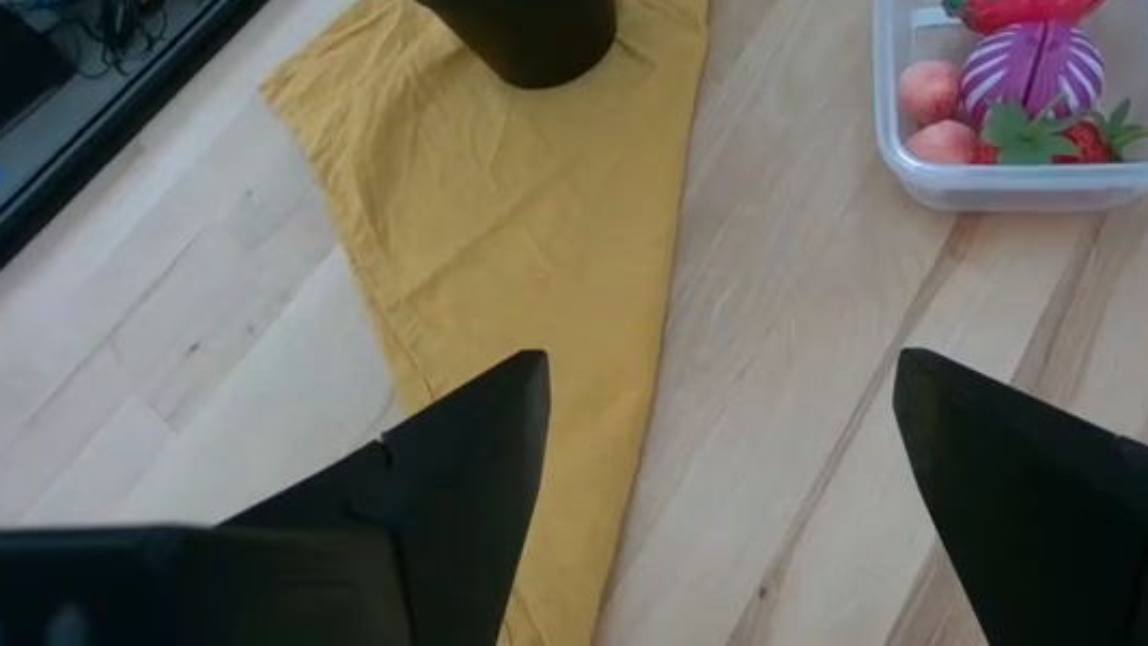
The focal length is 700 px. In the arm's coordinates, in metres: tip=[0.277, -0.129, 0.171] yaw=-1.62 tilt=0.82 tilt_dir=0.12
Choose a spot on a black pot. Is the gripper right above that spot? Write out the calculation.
Black pot: at (526, 9)
Where the gripper would land: (777, 516)
Error right in the image ≈ -0.100 m
Error up in the image ≈ 0.225 m
Image right, in the arm's axes = (cos(yaw), sin(yaw)) = (cos(-1.62), sin(-1.62)) = (-0.049, -0.999)
Image up, in the arm's axes = (-sin(yaw), cos(yaw)) = (0.999, -0.049)
Move = error right × image right + error up × image up = -0.100 × (-0.049, -0.999) + 0.225 × (0.999, -0.049) = (0.230, 0.089) m
Goal = tip + move = (0.277, -0.129) + (0.230, 0.089) = (0.507, -0.040) m
Distance to move = √(0.230² + 0.089²) = 0.247 m
Lined up (within 0.02 m)? 0.247 ≥ 0.02, so no
